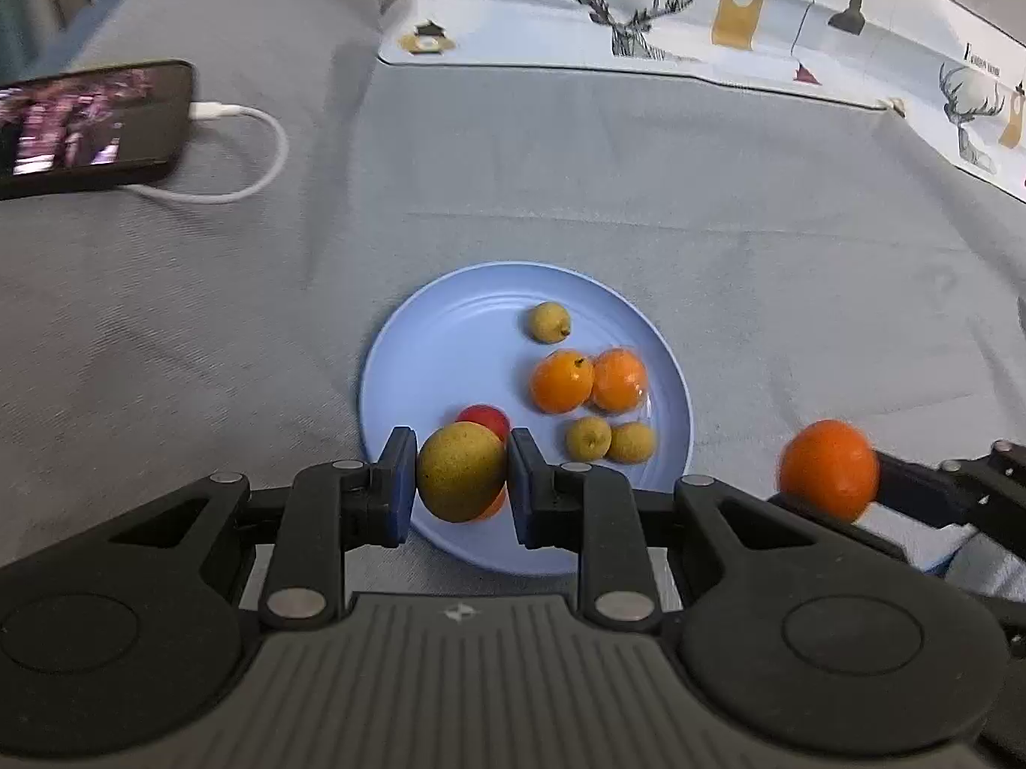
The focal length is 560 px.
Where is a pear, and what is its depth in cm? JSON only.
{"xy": [460, 471], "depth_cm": 13.0}
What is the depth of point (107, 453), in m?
0.170
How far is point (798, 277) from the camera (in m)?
0.430
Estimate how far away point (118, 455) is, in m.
0.173
